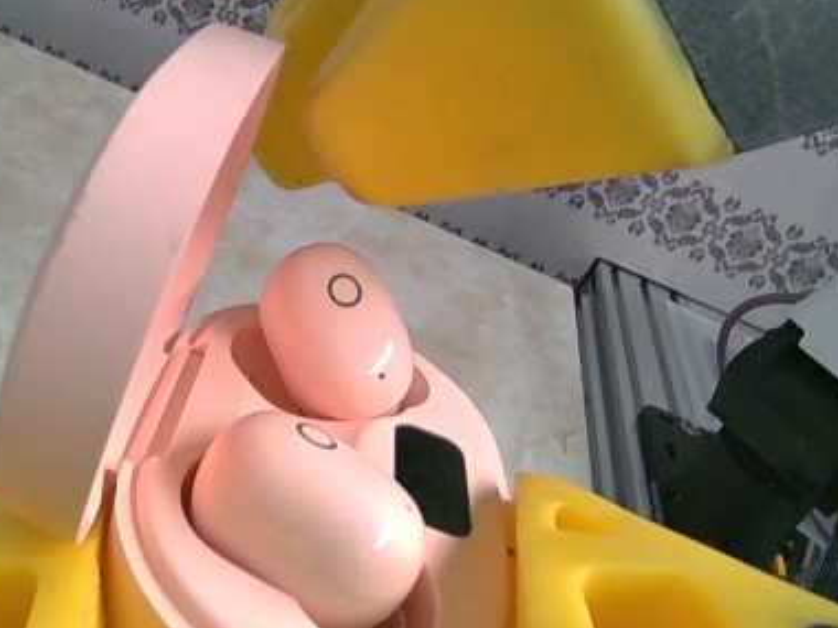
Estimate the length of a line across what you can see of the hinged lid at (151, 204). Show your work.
Real size ≈ 4.7 cm
Edges: (13, 511), (231, 29)
Apparent size = √((231 - 13)² + (511 - 29)²) = 529 px
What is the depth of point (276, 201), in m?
0.681
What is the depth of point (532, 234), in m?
0.806
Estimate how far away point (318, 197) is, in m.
0.712
